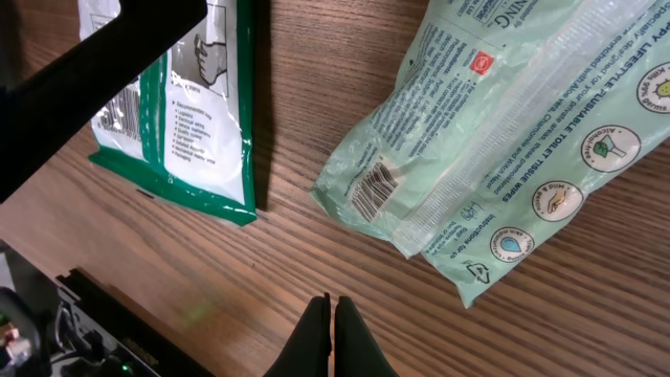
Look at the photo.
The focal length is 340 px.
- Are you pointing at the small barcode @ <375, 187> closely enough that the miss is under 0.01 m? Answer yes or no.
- No.
